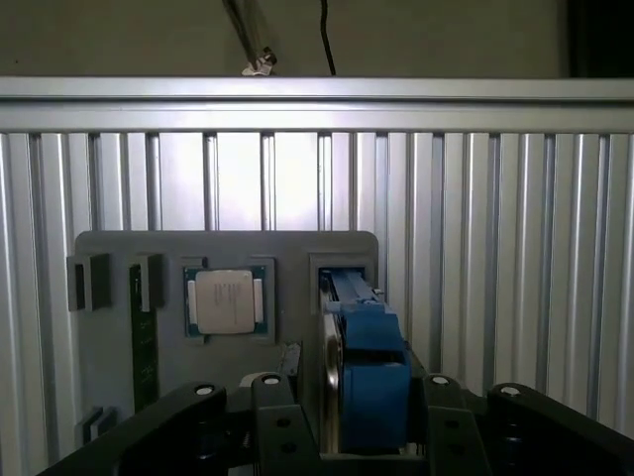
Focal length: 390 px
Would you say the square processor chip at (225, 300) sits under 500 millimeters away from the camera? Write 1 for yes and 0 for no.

1

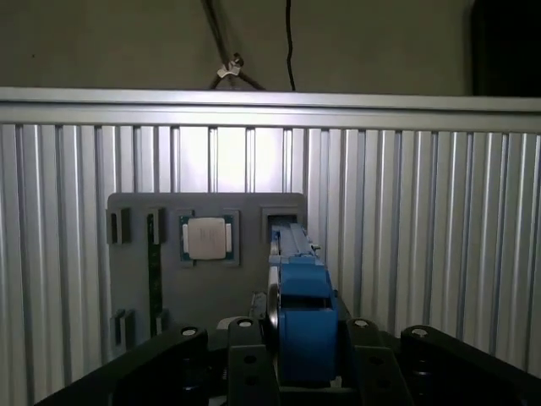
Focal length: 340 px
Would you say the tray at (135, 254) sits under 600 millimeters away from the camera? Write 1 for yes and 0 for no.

1

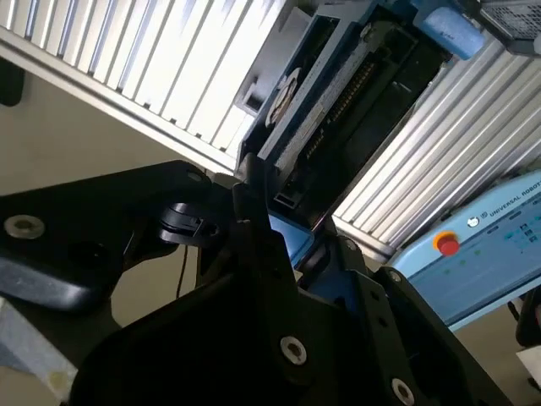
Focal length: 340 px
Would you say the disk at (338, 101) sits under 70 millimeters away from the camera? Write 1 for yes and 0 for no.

0

